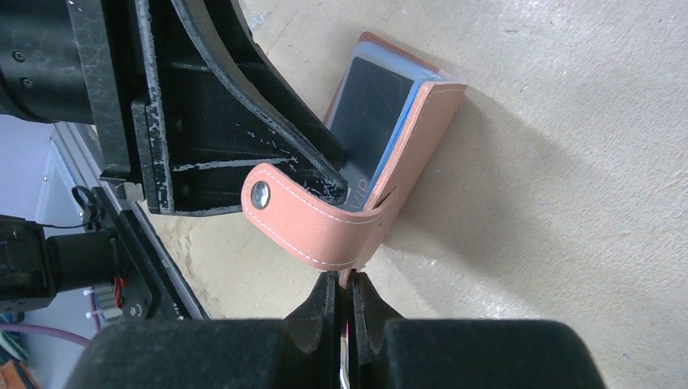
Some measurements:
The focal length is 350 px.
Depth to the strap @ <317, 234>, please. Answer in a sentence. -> From the viewpoint of this photo, the strap @ <317, 234> is 106mm away.
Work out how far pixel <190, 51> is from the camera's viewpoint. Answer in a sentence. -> The camera sees pixel <190, 51> at a depth of 126mm.
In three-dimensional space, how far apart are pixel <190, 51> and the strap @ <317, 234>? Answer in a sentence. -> Pixel <190, 51> and the strap @ <317, 234> are 82mm apart.
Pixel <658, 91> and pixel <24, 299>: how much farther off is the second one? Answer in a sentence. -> Pixel <24, 299> is farther from the camera than pixel <658, 91> by 190mm.
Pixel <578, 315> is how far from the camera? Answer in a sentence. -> The z-distance from the camera to pixel <578, 315> is 157mm.
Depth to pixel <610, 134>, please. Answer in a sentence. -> In camera coordinates, pixel <610, 134> has a depth of 148mm.
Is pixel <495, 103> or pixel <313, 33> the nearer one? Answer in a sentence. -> Comparing pixel <495, 103> and pixel <313, 33>, the smaller distance from the camera belongs to pixel <495, 103>.
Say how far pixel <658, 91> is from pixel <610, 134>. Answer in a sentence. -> In the real scene, pixel <658, 91> and pixel <610, 134> are separated by 22mm, point to point.
